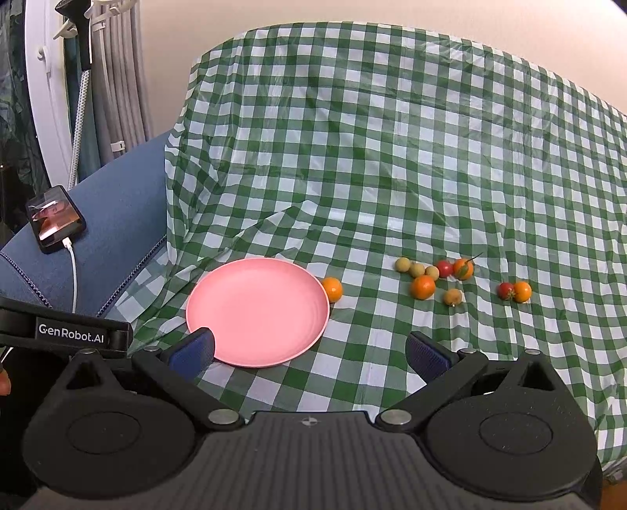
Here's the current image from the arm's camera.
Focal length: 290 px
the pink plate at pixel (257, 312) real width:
19.8 centimetres
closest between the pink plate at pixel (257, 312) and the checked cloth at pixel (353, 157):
the pink plate
